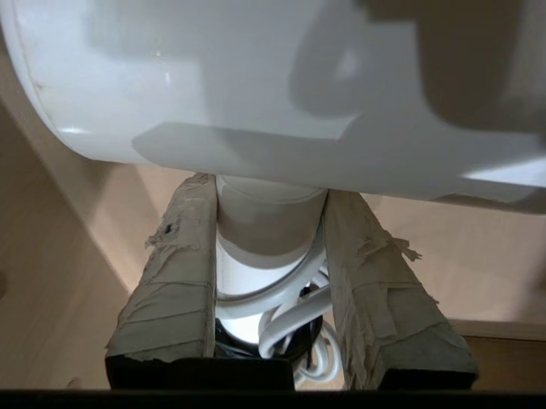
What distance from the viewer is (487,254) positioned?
18.7 centimetres

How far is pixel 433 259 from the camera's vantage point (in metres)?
0.194

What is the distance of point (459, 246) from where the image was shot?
0.186m

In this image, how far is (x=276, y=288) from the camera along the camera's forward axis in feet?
0.454

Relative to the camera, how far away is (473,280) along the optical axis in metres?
0.199

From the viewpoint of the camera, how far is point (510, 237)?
7.04 inches

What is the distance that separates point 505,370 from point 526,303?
40mm

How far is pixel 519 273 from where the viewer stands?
19.3 centimetres

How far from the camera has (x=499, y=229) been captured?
6.95 inches

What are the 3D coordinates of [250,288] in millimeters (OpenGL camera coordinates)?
(-9, -31, -136)

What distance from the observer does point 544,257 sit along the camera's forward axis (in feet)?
0.607

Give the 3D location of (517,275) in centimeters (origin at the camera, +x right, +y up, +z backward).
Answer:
(12.2, -3.6, -19.4)

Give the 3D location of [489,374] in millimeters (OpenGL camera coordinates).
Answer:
(119, -94, -212)
